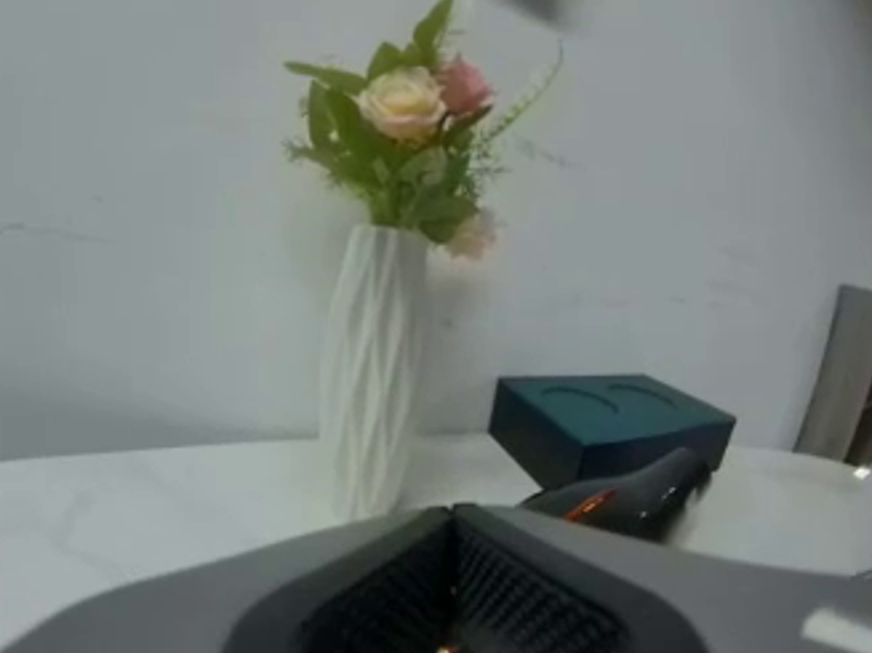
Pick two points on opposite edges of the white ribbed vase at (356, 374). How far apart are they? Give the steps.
Real span ~ 6.1 cm
Endpoints: (320, 372), (416, 379)
Apparent span = sqrt((416 - 320)**2 + (379 - 372)**2) = 96 px
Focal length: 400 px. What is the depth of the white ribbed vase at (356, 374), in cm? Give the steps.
Depth = focal length * real span / apparent span = 400 * 6.1 / 96 = 25.4 cm
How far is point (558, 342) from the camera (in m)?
0.450
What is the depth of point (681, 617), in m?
0.048
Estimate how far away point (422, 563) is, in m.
0.085
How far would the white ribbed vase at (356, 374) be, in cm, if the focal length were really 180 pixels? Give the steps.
Depth = focal length * real span / apparent span = 180 * 6.1 / 96 = 11.4 cm
